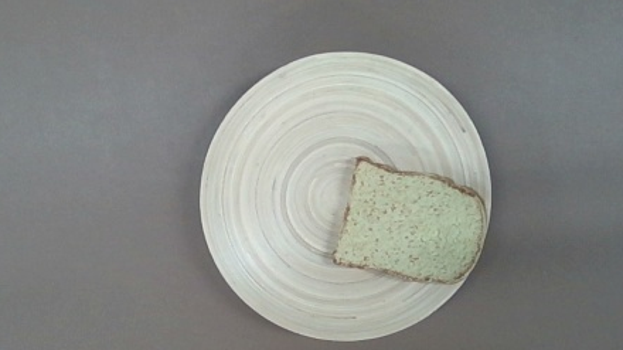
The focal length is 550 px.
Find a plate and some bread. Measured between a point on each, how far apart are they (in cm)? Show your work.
Plate: at (290, 139), depth ≈ 58.5 cm
Bread: at (414, 227), depth ≈ 56.7 cm
Offset across the image ≈ 15.7 cm
Depth offset = 58.5 − 56.7 = 1.8 cm
Straight-line distance = √(offset across the image² + depth offset²) = √(15.7² + 1.8²) = 15.8 cm
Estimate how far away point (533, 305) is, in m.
0.614
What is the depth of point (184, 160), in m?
0.612
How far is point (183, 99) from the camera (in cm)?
60.3
